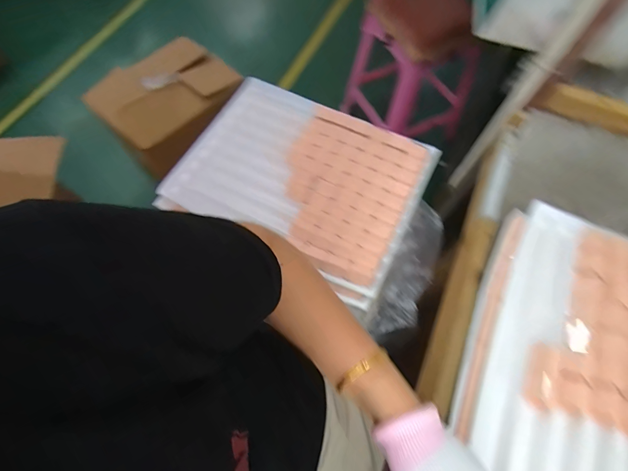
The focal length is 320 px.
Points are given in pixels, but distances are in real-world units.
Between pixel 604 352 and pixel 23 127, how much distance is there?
87.16 inches

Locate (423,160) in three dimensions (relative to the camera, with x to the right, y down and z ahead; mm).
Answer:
(197, -134, 581)

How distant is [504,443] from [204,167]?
58.2cm

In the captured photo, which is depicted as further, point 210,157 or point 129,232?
point 210,157

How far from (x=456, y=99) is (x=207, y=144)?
982 millimetres

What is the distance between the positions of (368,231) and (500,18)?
364 mm

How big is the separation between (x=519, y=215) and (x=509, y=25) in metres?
0.284

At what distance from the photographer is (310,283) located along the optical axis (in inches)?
13.84

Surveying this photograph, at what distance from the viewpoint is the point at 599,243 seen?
40.5 cm

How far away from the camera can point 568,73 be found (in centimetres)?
50.2

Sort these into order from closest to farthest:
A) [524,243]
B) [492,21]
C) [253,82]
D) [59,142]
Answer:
[524,243] → [492,21] → [253,82] → [59,142]

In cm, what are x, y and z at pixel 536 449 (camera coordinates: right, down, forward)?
(22.9, 22.0, 33.4)

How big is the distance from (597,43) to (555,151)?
156 mm

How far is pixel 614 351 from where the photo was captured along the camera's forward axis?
353 millimetres

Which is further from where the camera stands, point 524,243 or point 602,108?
point 602,108

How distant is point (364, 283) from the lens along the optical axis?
0.490 meters

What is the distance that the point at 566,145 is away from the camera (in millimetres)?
546

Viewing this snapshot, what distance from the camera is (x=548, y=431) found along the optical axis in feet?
1.110

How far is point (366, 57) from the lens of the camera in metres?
1.278

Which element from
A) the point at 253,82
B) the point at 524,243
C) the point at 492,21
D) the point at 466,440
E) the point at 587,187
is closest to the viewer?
the point at 466,440

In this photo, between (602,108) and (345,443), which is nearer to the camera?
(345,443)

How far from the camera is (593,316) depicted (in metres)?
0.372

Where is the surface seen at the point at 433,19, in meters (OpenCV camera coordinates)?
(0.433, -0.784, 1.179)
